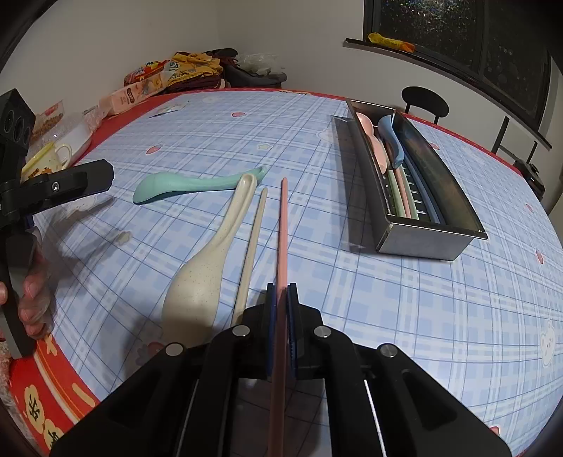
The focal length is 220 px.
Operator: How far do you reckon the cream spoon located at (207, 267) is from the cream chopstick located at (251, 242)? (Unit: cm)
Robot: About 4.0 cm
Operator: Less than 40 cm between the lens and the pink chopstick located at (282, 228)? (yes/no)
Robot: Yes
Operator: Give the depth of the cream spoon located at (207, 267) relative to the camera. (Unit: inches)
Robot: About 5.1 in
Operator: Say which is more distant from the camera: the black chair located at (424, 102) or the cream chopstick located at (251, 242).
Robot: The black chair
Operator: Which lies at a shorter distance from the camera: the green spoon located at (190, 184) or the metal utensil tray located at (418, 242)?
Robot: The metal utensil tray
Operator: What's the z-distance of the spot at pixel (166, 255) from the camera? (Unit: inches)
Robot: About 6.0 in
